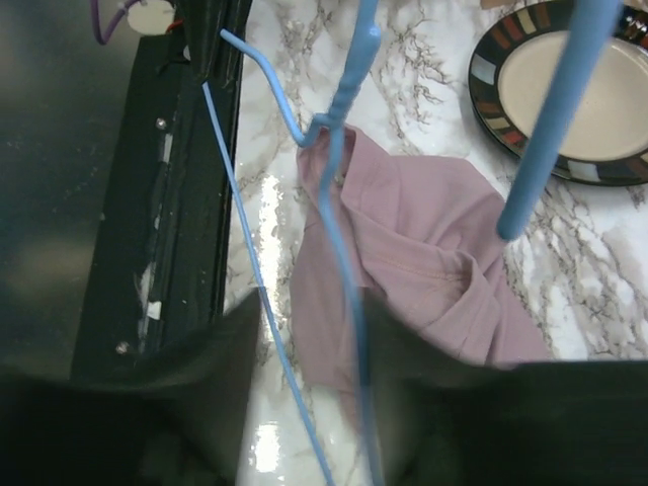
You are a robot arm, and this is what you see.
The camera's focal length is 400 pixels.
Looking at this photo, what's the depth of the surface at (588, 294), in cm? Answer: 33.2 centimeters
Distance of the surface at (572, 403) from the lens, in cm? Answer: 3.2 centimeters
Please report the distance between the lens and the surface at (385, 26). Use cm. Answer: 45.7 centimeters
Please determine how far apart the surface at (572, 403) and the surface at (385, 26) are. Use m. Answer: 0.504 meters
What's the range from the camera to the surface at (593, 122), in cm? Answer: 37.7 centimeters
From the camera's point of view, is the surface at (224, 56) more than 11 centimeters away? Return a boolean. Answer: true
